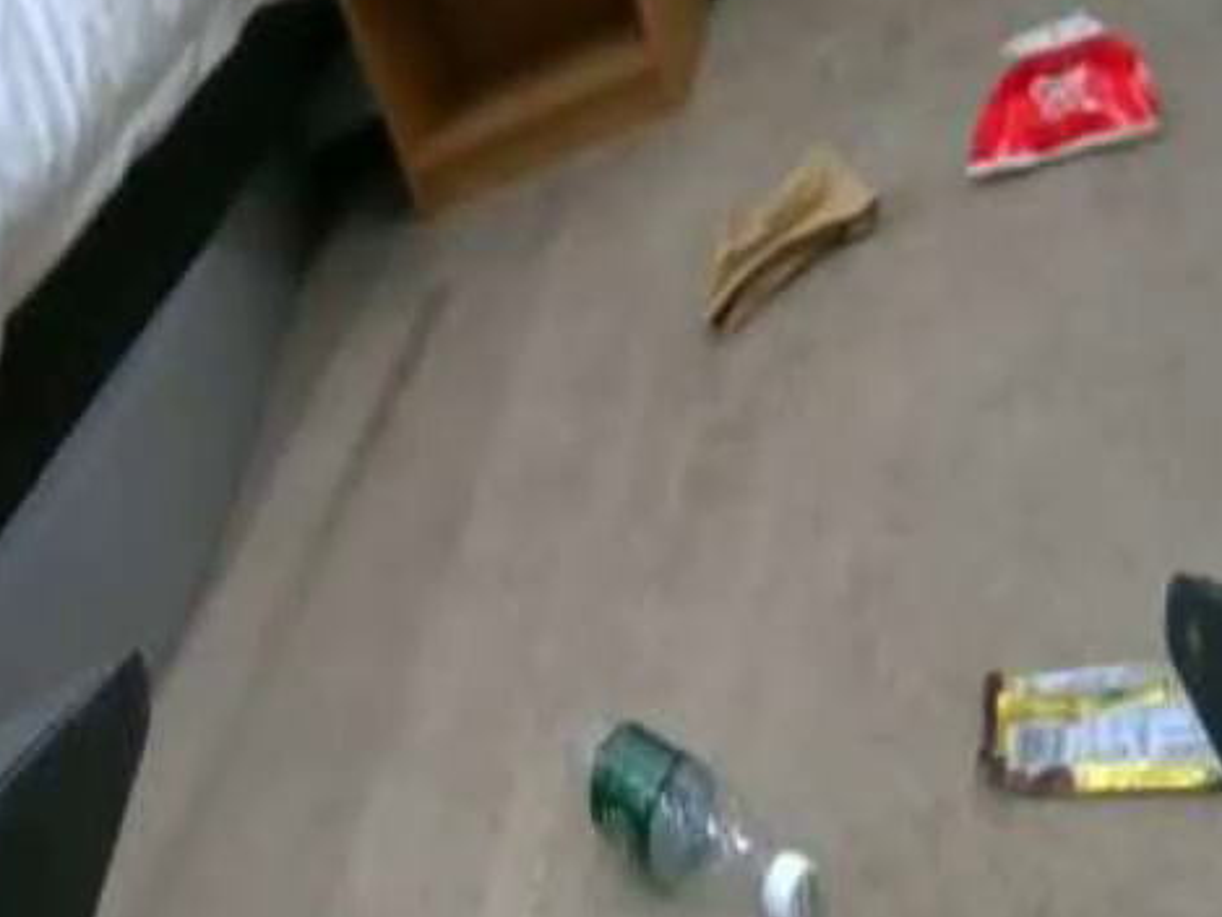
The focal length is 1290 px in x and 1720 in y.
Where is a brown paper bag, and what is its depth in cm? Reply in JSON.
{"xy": [788, 230], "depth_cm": 121.9}
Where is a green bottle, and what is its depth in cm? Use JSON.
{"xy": [665, 803], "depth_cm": 75.9}
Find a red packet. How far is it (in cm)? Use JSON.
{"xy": [1064, 95], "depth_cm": 115.2}
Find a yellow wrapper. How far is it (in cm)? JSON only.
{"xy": [1106, 730], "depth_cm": 71.7}
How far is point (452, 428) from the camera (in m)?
1.337
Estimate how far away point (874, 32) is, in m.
1.544
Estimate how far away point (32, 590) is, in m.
1.137
